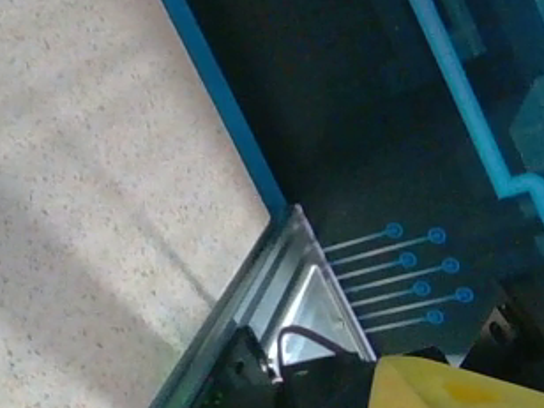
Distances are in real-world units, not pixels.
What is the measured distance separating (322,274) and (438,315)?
0.133 metres

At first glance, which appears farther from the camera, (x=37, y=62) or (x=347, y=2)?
(x=347, y=2)

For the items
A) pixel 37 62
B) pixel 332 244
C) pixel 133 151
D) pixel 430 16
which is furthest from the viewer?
pixel 332 244

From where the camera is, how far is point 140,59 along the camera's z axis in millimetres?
589

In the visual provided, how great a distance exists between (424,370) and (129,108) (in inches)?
19.42

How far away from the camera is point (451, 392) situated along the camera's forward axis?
8.4cm

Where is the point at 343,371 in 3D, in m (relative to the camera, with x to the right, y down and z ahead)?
(0.042, 0.103, 0.453)

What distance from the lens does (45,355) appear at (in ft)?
1.313

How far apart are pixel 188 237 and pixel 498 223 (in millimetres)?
338

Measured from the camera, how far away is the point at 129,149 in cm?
53.7

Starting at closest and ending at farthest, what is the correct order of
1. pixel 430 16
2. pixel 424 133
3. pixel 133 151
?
pixel 133 151
pixel 430 16
pixel 424 133

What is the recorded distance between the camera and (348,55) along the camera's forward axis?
2.308 feet

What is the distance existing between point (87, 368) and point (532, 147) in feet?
1.565

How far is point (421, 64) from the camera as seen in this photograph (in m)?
0.690

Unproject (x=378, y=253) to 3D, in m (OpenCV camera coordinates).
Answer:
(0.113, 0.052, 0.788)

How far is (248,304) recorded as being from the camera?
0.628 meters

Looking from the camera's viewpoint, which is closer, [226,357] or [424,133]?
[226,357]

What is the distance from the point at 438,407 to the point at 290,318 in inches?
24.32

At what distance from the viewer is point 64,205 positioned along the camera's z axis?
1.480 ft

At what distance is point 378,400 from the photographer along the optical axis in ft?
0.316

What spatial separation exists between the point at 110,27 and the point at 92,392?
301mm

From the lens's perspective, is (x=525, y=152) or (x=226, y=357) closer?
(x=226, y=357)

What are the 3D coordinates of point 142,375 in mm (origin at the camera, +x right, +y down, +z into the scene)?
(-89, 117, 474)
